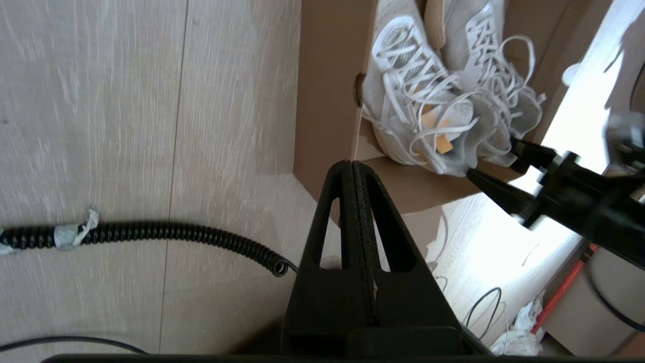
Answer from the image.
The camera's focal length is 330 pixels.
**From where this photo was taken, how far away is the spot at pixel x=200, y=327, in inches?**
19.2 in.

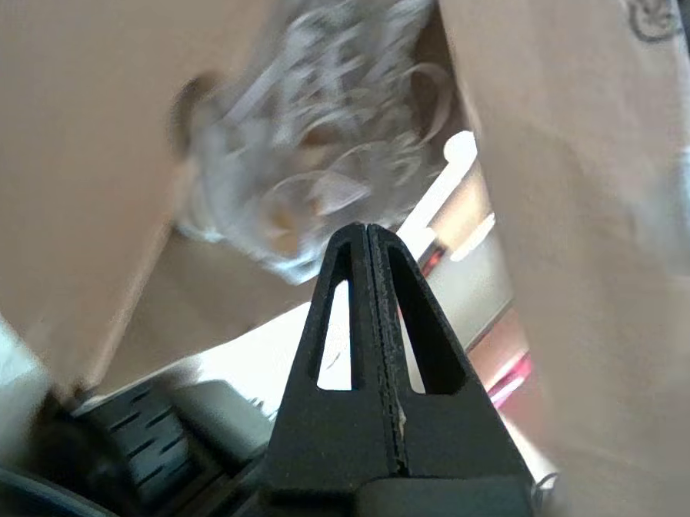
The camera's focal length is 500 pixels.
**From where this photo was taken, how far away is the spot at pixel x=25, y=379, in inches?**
14.9 in.

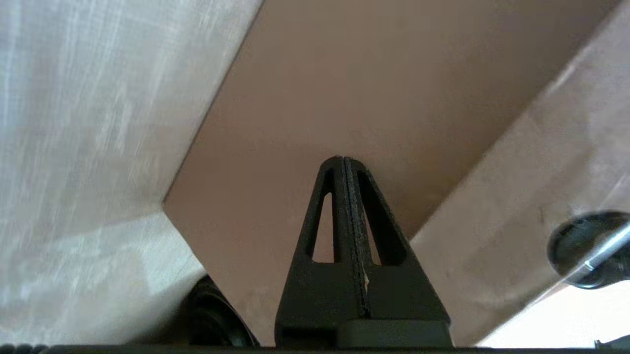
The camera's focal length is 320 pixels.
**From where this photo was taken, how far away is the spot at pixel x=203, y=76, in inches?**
5.9 in.

